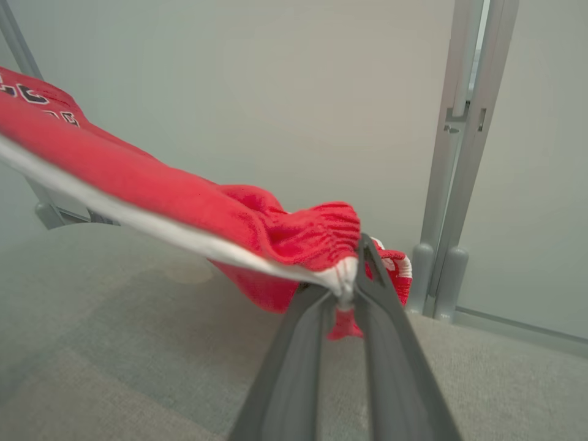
The distance between the lens and the spot at <243, 108> is 57.6 cm.
The spot at <136, 35> lies at roughly 60.2 cm from the camera.
Comparing the spot at <441, 185> and the spot at <137, 374>, the smaller distance from the camera belongs to the spot at <137, 374>.
In this image, the depth of the spot at <226, 66> is roughly 54.9 cm.
Of the spot at <429, 217> and the spot at <170, 89>, the one sitting further away is the spot at <170, 89>.
